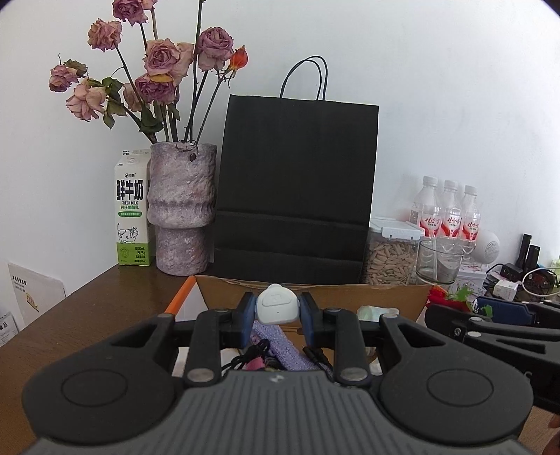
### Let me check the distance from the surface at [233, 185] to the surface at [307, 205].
About 12.4cm.

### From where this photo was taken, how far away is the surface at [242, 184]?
About 42.1cm.

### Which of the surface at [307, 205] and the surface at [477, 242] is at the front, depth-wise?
The surface at [307, 205].

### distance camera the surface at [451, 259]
About 38.8cm.

